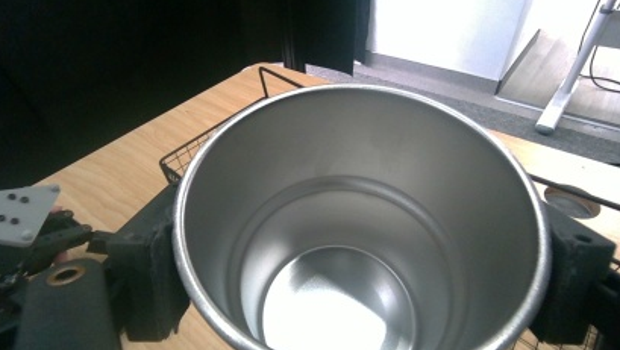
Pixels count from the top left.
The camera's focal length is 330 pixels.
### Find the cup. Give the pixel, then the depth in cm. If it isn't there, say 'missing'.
(x=361, y=181), 11.6 centimeters

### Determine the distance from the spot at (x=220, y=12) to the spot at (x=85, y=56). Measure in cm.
About 53.3 centimeters apart.

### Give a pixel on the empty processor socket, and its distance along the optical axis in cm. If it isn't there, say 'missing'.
missing

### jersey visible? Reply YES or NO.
NO

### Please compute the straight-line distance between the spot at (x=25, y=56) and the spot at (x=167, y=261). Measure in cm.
Around 118.4 centimeters.

